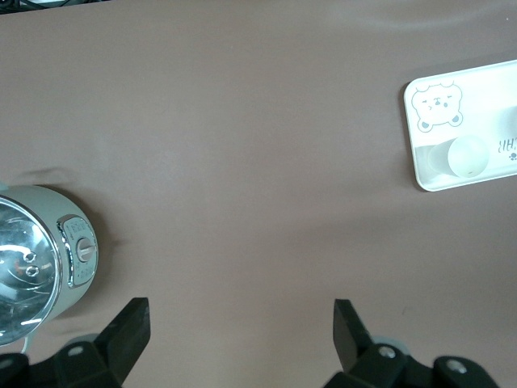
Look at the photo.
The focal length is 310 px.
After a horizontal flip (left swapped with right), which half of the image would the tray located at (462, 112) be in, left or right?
Left
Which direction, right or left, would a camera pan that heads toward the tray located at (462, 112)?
Right
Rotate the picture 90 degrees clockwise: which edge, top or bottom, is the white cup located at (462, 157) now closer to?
Bottom
